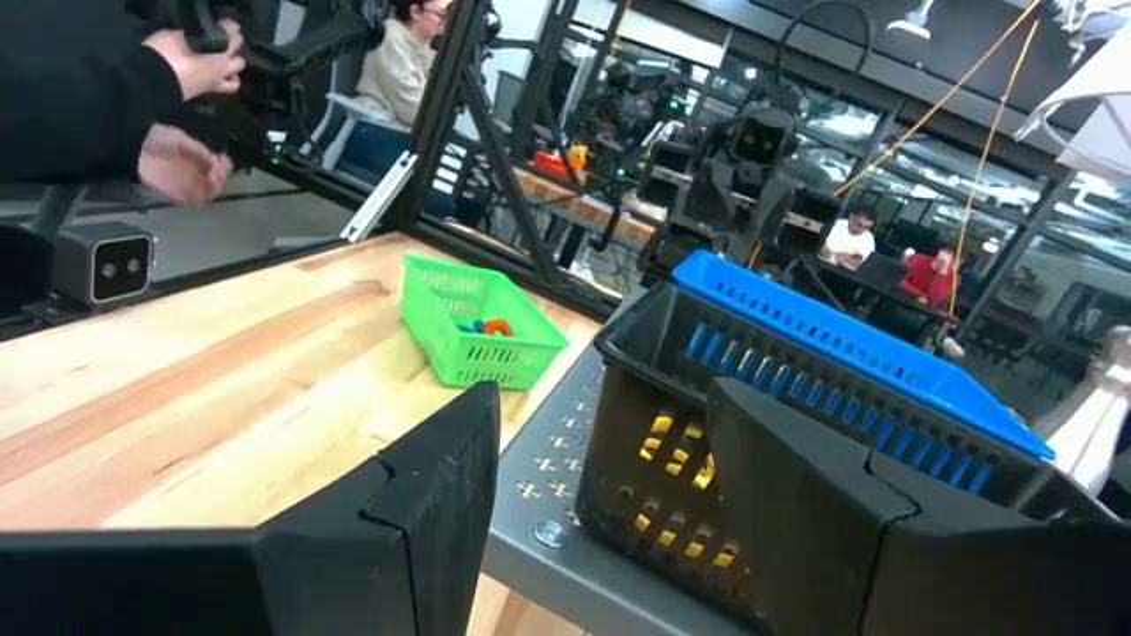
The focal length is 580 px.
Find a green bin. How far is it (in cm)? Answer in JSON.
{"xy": [456, 294], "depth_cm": 57.9}
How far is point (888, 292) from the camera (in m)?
4.14
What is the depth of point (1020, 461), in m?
0.20
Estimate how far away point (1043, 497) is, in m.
0.19
